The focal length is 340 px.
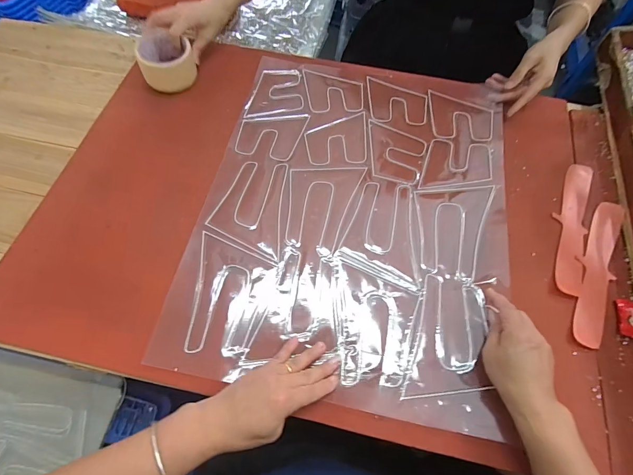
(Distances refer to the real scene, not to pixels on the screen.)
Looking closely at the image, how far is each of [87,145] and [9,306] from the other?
10.62 inches

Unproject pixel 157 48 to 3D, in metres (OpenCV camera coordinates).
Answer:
(-0.276, -0.330, 0.585)

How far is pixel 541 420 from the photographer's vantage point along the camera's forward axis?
338mm

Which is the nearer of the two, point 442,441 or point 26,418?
point 442,441

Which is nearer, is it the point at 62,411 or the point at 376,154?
the point at 376,154

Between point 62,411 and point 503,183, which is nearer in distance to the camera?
point 503,183

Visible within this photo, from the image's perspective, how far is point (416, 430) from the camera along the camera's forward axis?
0.378m

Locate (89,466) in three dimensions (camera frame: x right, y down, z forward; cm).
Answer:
(-18.9, 19.1, 28.0)

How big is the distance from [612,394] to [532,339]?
14.7 centimetres

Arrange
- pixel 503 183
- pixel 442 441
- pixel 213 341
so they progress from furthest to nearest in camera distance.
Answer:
pixel 503 183 → pixel 213 341 → pixel 442 441

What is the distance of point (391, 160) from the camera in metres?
0.543

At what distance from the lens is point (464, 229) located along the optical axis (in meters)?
0.489

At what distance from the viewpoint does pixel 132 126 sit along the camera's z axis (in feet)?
1.939

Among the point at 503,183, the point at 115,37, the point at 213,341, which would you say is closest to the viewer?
the point at 213,341

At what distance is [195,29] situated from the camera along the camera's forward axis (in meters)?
0.608

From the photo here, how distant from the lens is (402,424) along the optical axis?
0.381 meters

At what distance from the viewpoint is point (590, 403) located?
39.7 cm

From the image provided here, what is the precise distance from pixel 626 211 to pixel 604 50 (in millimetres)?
348

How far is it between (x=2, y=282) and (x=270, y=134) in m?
0.428

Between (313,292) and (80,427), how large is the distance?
537 millimetres

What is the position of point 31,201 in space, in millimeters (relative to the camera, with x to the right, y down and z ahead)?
(-420, -53, 497)

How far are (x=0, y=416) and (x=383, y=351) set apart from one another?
2.432 feet

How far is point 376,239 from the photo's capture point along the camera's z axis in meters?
0.483
